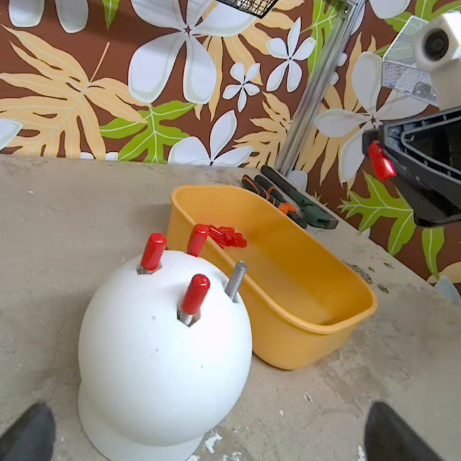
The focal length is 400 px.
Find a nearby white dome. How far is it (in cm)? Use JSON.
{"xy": [163, 362], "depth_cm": 22.3}
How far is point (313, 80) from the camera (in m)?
0.922
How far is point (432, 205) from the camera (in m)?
0.270
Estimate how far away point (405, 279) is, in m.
0.666
